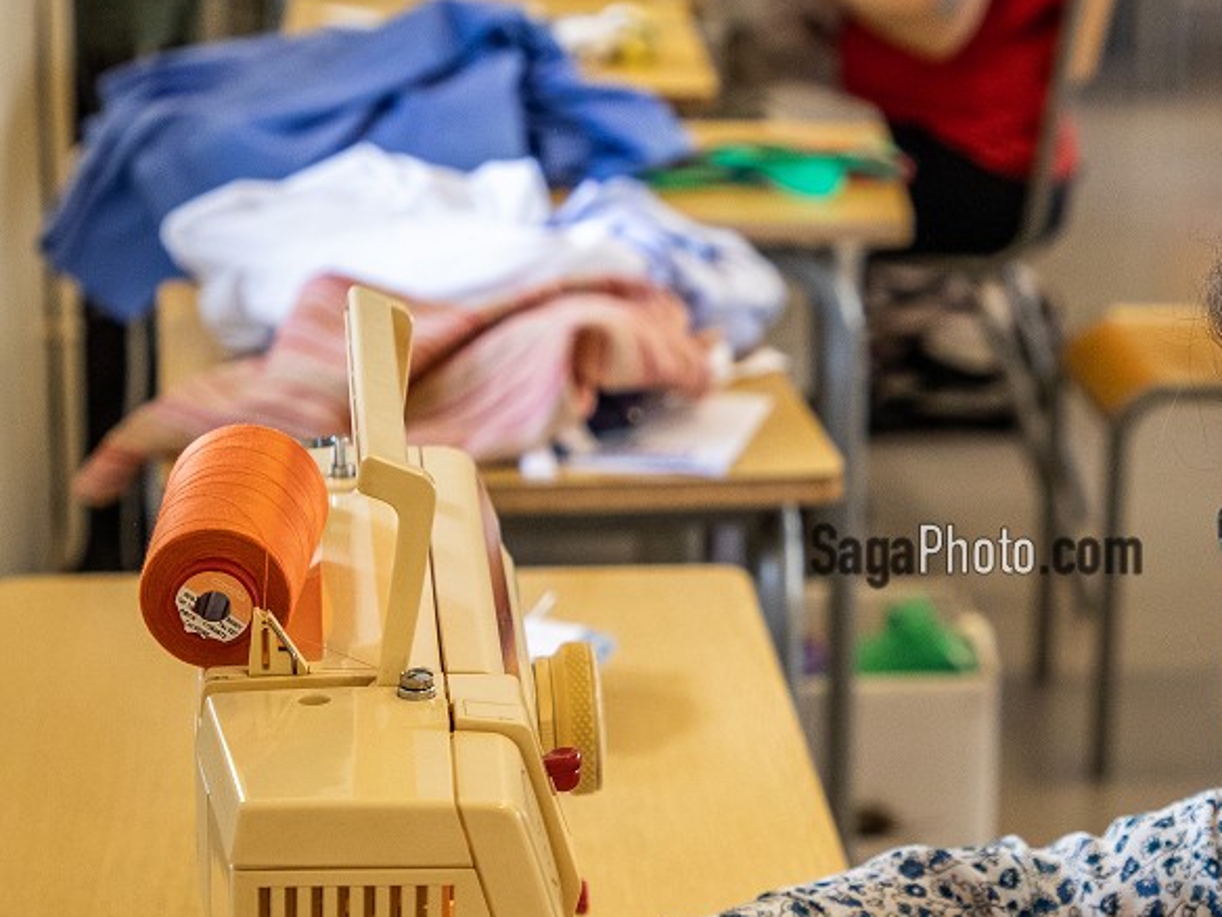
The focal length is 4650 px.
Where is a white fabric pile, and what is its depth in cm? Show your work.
Pixel: (455, 241)
Edge pixels: (162, 231), (773, 266)
Size in pixels = sqrt((773 - 162)^2 + (266 - 231)^2) = 612 px
Actual size ≈ 35.2 cm
Depth = focal length * actual size / size in pixels = 4650 * 35.2 / 612 = 267.5 cm
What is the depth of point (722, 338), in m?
2.728
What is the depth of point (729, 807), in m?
2.020
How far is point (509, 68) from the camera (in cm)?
301.4
